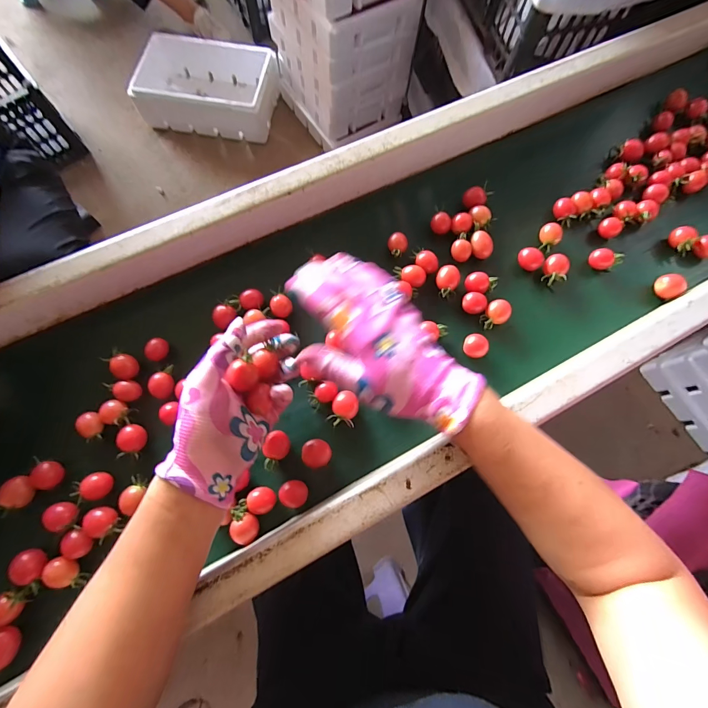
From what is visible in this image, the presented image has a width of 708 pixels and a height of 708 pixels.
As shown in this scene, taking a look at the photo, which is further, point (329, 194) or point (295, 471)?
point (329, 194)

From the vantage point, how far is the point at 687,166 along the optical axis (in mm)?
466

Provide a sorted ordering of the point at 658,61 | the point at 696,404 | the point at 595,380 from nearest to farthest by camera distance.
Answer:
the point at 595,380 < the point at 658,61 < the point at 696,404

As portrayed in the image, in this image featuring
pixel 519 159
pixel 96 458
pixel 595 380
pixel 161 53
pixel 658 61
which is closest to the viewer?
pixel 595 380

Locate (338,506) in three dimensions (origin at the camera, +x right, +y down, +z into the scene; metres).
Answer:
(-0.013, 0.133, 0.300)

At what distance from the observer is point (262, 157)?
113.7cm

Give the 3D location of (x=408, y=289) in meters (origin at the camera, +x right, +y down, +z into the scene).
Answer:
(0.064, -0.075, 0.400)

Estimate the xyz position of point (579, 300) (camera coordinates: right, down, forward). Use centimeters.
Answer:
(28.4, -6.8, 43.5)

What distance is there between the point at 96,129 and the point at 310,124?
694mm

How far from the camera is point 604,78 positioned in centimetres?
48.8

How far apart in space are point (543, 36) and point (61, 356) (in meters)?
0.90

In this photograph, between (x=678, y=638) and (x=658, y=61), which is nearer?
(x=678, y=638)

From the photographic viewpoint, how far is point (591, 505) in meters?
0.25

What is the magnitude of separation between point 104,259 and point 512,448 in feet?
1.40

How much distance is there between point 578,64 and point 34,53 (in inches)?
68.30

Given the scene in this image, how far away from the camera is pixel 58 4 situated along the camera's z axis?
50.35 inches

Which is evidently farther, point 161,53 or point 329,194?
point 161,53

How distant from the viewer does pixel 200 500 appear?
0.25 m

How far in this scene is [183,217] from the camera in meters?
0.37

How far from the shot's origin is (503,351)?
400 mm

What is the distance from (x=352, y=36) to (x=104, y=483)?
1017 millimetres

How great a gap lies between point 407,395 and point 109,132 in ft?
4.54

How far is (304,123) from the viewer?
1156 millimetres
